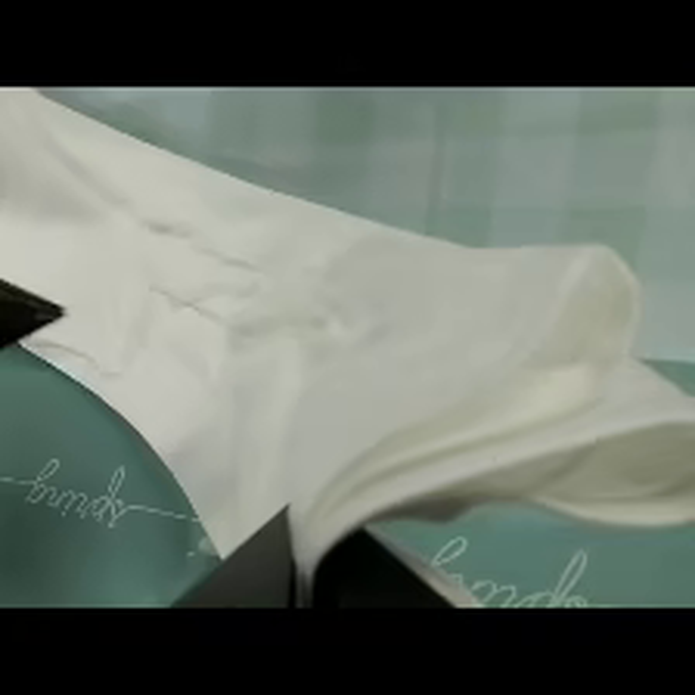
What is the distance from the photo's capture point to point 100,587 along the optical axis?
0.488 m

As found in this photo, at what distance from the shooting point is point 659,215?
1.195 feet

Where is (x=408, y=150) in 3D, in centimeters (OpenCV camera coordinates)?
(6.3, -14.0, 42.1)

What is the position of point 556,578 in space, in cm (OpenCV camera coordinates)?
(13.9, 10.5, 38.7)

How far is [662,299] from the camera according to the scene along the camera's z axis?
1.195 feet

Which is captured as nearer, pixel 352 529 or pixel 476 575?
pixel 352 529

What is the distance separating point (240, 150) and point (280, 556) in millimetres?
374

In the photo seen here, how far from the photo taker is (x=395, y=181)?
0.426m

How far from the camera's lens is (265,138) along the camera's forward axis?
18.27 inches

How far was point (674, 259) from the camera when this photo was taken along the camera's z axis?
36.2 cm

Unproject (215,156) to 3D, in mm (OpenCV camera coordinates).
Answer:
(-58, -156, 483)

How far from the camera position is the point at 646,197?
0.366 m

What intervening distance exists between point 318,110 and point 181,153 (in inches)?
4.20

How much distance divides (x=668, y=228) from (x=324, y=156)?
0.202 m

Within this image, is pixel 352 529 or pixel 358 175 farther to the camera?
pixel 358 175

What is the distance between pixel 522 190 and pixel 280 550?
0.303m

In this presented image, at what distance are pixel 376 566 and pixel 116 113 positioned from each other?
0.463 m

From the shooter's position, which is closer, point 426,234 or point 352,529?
point 352,529

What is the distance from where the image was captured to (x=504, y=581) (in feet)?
1.310

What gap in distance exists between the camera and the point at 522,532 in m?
0.397

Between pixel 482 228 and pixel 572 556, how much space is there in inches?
7.41
